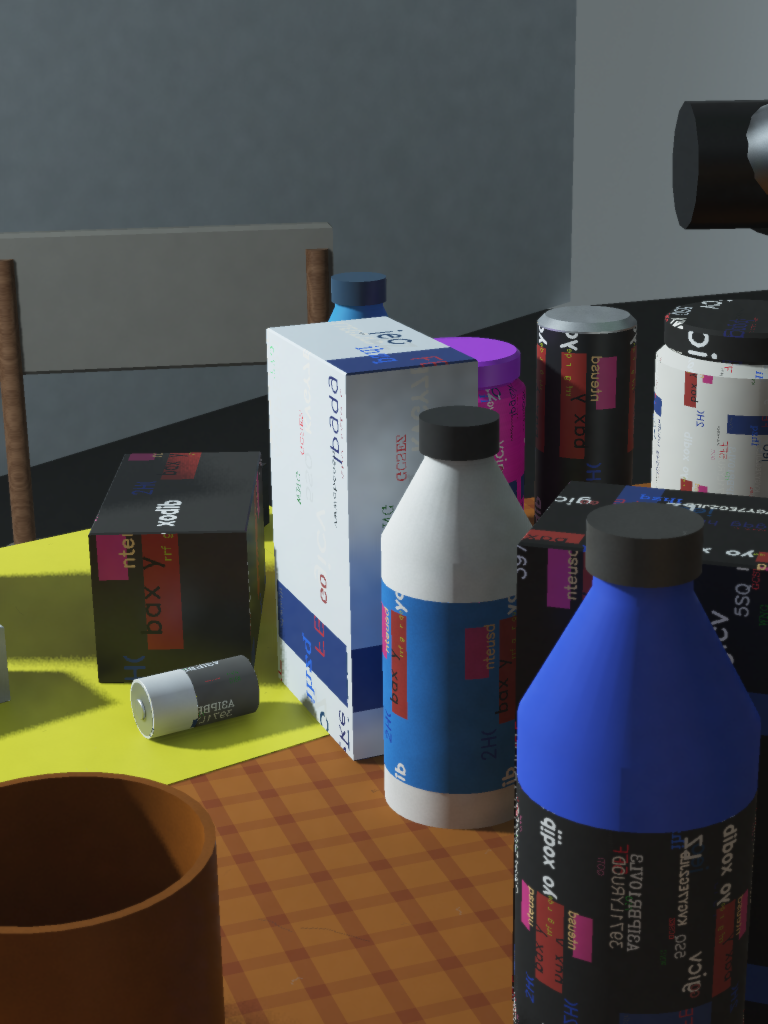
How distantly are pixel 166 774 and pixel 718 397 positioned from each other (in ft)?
0.987

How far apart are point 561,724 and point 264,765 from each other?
292 mm

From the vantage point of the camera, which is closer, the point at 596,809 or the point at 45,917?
the point at 596,809

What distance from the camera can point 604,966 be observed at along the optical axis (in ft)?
1.476

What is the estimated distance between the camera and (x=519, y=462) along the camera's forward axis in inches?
35.83

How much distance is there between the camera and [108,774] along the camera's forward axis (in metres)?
0.499

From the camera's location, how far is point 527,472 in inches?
158.26

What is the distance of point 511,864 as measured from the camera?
0.634 meters

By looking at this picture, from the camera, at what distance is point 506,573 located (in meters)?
0.632

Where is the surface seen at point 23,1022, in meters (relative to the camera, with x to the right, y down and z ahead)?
(-0.089, 0.126, 0.427)

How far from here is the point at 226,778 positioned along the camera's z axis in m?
0.703

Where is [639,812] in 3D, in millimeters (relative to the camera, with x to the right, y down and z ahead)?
(64, 76, 434)

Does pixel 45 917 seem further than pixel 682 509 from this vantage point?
Yes

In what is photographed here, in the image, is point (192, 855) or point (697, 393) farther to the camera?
point (697, 393)

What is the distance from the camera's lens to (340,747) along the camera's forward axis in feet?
2.389

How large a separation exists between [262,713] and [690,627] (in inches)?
13.85

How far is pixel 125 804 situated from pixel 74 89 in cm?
372.9
